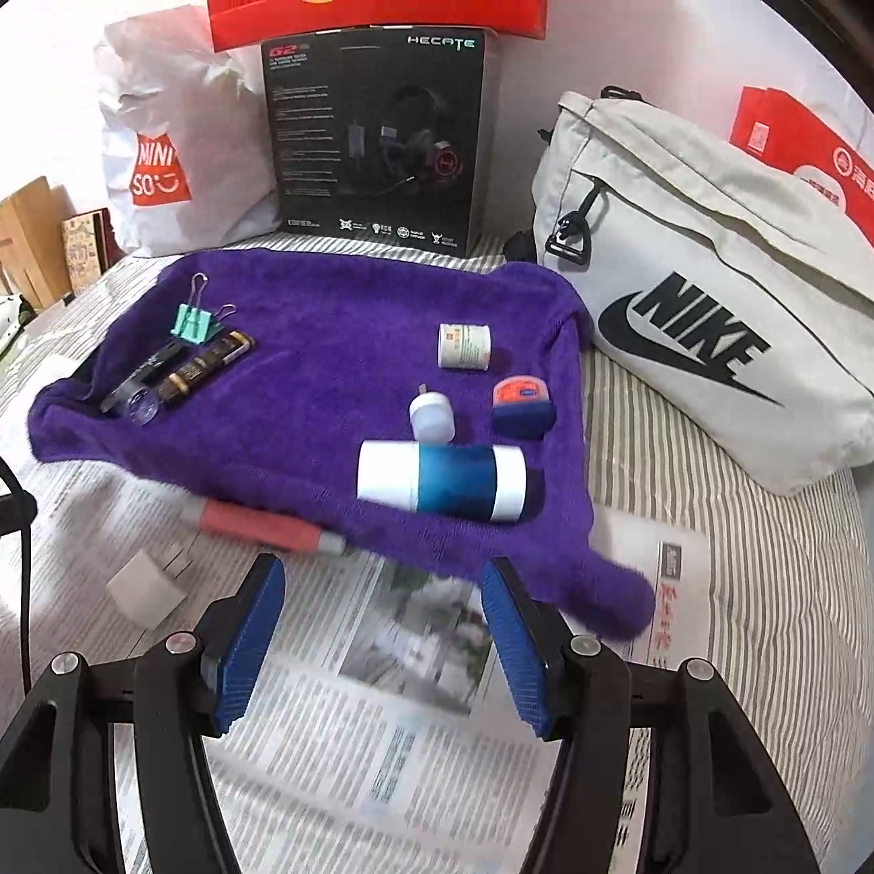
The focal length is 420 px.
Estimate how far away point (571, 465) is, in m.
0.186
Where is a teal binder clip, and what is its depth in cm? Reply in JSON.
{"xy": [192, 323], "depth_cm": 29.1}
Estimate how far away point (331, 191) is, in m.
0.358
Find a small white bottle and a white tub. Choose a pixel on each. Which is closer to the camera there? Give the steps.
Small white bottle: at (433, 417), depth ≈ 21.8 cm
White tub: at (464, 347), depth ≈ 24.9 cm
Depths: 21.8 < 24.9
Closer to the camera: small white bottle
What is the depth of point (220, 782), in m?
0.128
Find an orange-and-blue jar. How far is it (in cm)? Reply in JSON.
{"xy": [524, 404], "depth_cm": 22.1}
